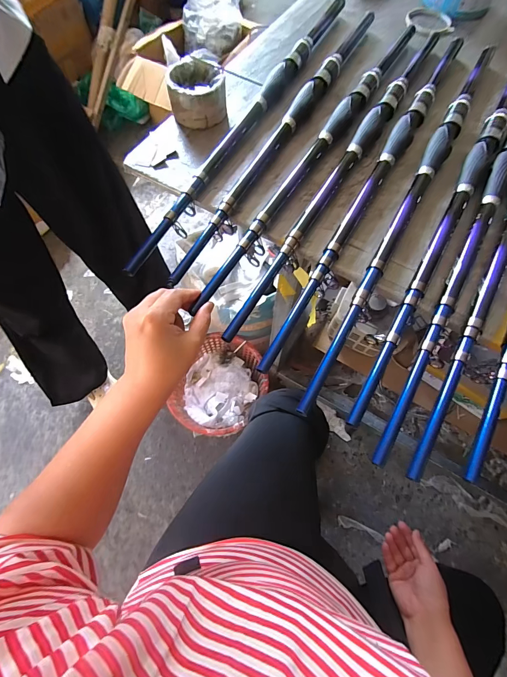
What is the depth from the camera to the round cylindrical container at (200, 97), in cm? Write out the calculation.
Edge pixels: (195, 57), (195, 130)
Real span parallel to the image plane ≈ 10.6 cm
Span in the image = 130 − 57 = 73 px
Focal length ≈ 310 px
Depth = focal length × real span ÷ span in the image = 310 × 10.6 ÷ 73 = 45.0 cm
